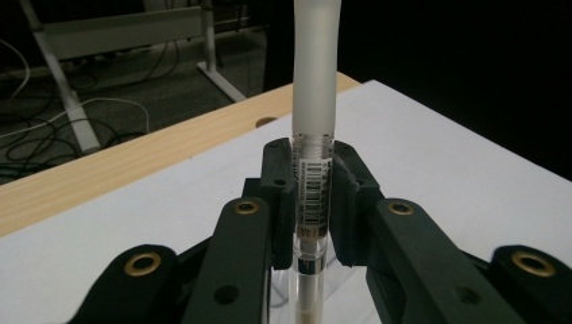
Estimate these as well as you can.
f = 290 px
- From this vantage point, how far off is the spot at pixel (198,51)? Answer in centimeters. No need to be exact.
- 202 centimeters
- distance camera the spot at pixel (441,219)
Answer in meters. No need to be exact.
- 0.34 meters
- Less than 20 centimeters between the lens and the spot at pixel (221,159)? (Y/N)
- N
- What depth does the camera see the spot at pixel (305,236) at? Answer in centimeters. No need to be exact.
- 10 centimeters
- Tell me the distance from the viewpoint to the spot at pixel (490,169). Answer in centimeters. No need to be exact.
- 42 centimeters
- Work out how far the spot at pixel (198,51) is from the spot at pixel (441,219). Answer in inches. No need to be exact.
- 80 inches
